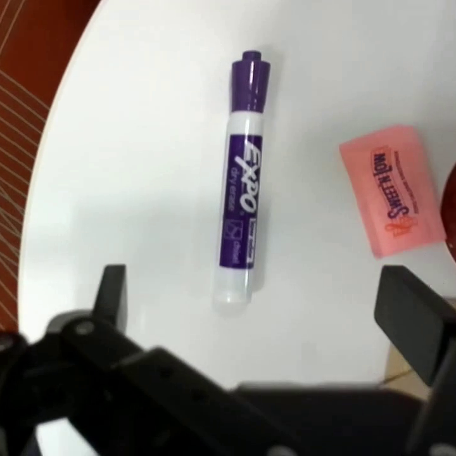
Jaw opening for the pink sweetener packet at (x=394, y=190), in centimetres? Approx. 3.6 centimetres.
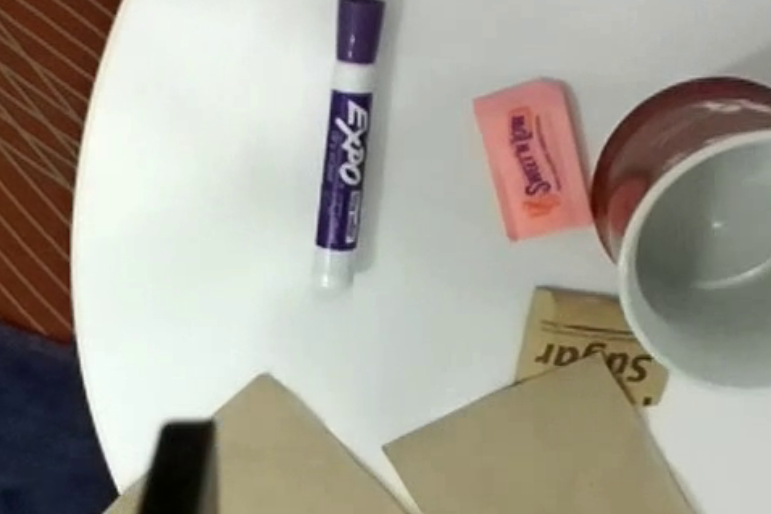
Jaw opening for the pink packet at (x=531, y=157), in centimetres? Approx. 3.5 centimetres.
